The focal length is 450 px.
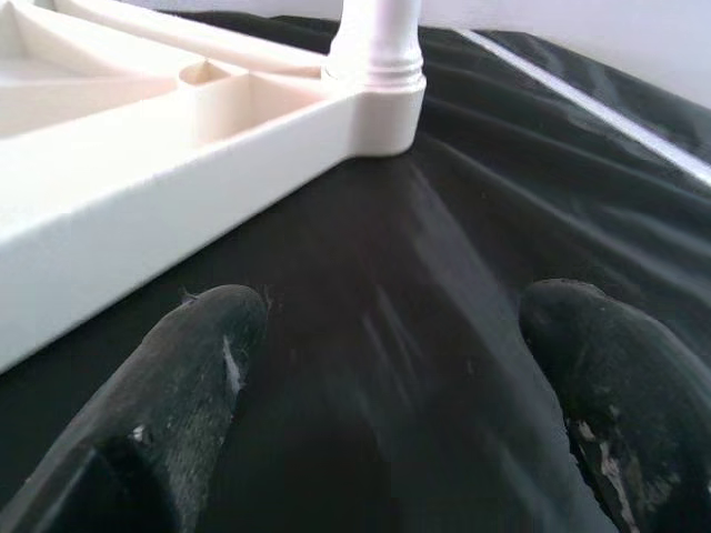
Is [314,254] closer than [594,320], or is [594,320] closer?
[594,320]

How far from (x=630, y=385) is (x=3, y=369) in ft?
0.451

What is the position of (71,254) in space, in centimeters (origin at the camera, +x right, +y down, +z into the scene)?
(-7.4, -0.1, 11.6)

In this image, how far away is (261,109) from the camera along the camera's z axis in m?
0.224

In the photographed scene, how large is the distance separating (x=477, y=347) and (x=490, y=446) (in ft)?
0.107

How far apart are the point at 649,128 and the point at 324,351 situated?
0.295 metres

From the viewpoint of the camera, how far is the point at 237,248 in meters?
0.163

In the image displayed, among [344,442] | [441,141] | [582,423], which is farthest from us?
[441,141]

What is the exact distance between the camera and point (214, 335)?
74 mm

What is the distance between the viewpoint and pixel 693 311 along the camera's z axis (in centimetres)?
15.7

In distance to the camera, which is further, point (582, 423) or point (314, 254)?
point (314, 254)

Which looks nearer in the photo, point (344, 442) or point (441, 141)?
point (344, 442)

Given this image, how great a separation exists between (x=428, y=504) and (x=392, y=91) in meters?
0.177

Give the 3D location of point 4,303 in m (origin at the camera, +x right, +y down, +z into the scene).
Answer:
(-0.084, 0.010, 0.107)

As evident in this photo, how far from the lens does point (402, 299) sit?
0.498ft

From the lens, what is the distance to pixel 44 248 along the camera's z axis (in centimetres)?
10.9

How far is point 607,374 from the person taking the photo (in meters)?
0.069

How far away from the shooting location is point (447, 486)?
10.3 cm

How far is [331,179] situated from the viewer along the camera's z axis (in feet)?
0.692

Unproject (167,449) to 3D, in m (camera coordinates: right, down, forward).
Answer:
(-0.025, 0.025, 0.059)

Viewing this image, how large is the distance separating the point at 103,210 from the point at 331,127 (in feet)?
0.352

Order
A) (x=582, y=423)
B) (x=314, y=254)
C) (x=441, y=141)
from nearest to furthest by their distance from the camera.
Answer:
(x=582, y=423)
(x=314, y=254)
(x=441, y=141)

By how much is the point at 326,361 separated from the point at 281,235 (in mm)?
62
